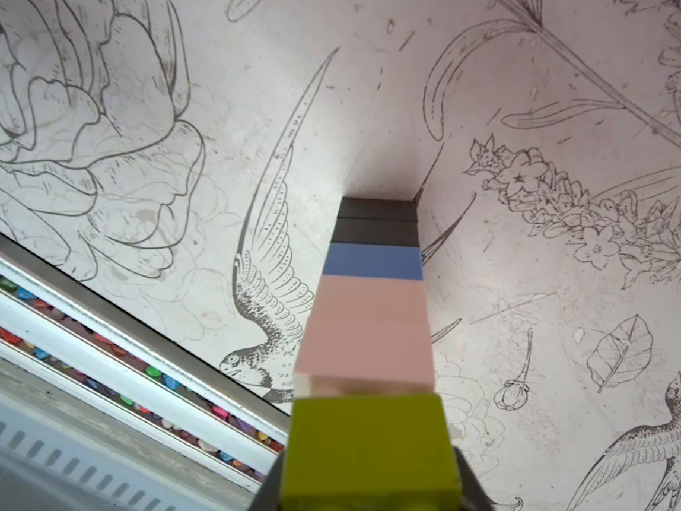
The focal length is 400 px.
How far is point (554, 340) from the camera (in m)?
0.207
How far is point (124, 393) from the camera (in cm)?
22.1
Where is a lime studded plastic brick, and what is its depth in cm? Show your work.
Pixel: (384, 472)
Edge pixels: (280, 499), (459, 499)
Apparent size = 459 - 280 = 179 px
True size ≈ 2.8 cm
Distance = focal length × true size / apparent size = 400 × 2.8 / 179 = 6.3 cm
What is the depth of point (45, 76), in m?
0.150
